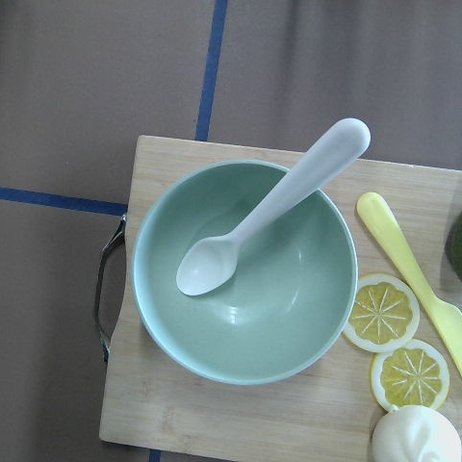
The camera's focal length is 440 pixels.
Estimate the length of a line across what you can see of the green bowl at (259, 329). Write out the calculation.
Real size ≈ 13.4 cm
Edges: (244, 161), (244, 383)
Apparent size = 383 - 161 = 222 px
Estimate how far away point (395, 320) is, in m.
0.332
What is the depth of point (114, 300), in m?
0.359
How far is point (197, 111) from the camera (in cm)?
36.1
